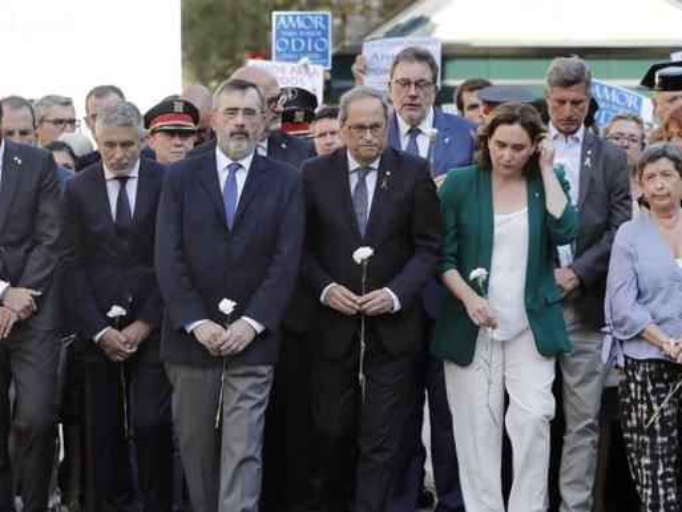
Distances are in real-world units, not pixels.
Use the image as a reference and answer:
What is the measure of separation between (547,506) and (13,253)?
3223mm

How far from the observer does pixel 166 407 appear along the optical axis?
653 inches

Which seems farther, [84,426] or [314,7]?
[314,7]

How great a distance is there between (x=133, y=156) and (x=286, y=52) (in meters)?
11.5

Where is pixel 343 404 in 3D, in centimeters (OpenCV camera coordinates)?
(1, 81, 1618)

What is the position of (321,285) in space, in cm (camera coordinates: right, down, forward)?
(-11, 16, 1604)

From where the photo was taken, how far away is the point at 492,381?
1585 cm

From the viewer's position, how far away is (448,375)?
16.1 meters

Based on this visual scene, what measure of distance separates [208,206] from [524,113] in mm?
1740

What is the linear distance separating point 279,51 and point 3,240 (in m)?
11.9

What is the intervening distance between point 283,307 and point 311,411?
1354 mm

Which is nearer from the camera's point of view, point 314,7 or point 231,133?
point 231,133

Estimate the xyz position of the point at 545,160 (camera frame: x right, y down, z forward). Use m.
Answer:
(1.09, -0.51, 15.80)

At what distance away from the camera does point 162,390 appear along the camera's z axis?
54.4 ft

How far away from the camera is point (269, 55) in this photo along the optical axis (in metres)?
60.1

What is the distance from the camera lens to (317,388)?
16357mm

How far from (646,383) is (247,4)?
46.9 meters

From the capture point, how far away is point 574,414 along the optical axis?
649 inches

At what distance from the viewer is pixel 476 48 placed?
162ft

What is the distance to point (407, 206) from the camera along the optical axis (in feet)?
52.7
